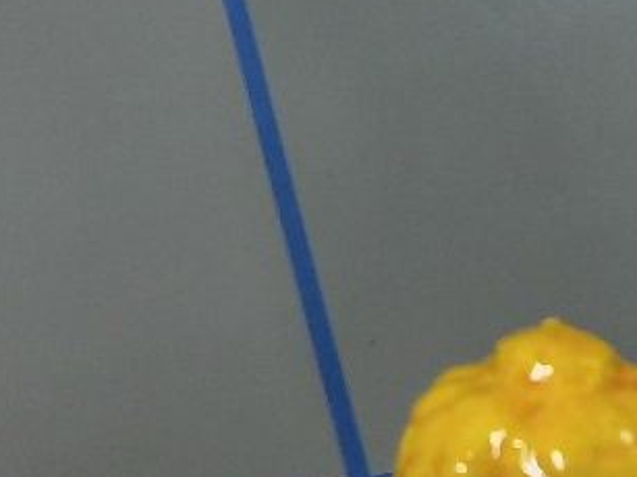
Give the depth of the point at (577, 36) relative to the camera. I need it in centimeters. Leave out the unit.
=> 36.5
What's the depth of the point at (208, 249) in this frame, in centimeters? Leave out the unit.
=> 42.4
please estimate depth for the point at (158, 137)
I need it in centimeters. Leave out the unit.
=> 42.9
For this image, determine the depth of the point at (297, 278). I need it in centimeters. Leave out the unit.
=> 41.1
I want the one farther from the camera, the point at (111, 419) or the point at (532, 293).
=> point at (111, 419)
